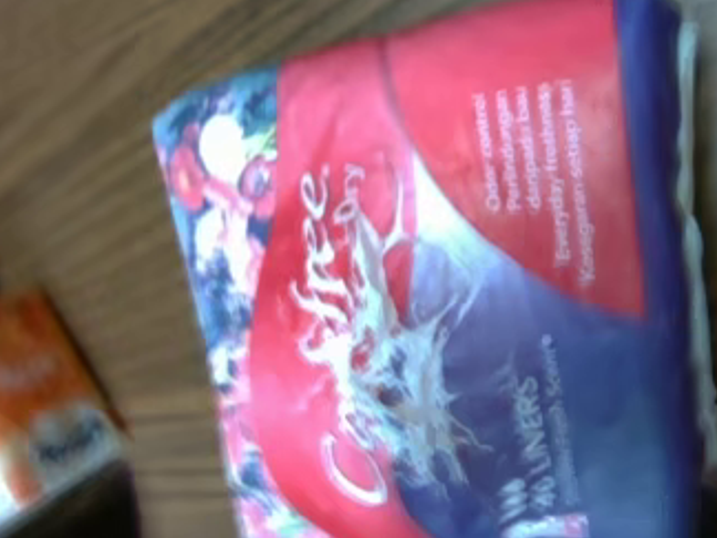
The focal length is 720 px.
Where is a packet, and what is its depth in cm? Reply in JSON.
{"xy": [430, 178], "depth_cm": 14.8}
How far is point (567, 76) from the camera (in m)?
0.135
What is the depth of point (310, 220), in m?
0.160
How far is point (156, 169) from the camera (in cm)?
24.8
